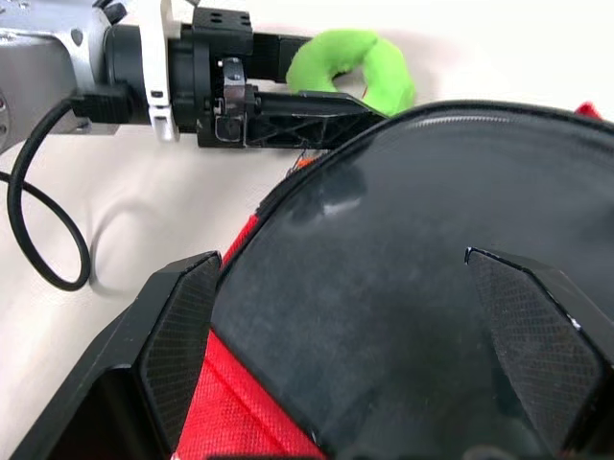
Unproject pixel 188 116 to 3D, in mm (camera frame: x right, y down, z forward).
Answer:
(-59, -59, 192)

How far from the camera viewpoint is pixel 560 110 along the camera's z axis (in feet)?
0.54

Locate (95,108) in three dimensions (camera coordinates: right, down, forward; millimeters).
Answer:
(-100, -59, 180)

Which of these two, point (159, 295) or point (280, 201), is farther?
point (280, 201)

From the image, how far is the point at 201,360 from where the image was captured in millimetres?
88

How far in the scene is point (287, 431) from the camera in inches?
5.09

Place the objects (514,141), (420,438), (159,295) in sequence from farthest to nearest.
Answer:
(514,141), (420,438), (159,295)

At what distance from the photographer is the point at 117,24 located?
0.610 feet

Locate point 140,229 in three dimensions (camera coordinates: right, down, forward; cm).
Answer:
(-10.9, -0.1, 25.1)

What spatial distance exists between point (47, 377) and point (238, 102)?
0.19 m

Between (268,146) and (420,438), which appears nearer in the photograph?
(420,438)

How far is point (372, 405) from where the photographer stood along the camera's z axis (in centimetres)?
12.9

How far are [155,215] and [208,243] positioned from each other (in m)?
0.05

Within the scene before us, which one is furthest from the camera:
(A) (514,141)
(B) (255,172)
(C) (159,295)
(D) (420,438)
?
(B) (255,172)

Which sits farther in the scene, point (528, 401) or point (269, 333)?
point (269, 333)

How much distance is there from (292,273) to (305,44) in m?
0.15

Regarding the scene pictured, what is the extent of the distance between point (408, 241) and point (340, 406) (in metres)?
0.07

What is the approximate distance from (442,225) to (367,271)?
0.123 ft

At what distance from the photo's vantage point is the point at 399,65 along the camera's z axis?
0.22m

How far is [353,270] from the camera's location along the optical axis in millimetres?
161

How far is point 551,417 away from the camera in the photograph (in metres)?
0.07

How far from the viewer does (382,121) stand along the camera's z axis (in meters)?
0.20

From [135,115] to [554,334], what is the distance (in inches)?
7.79
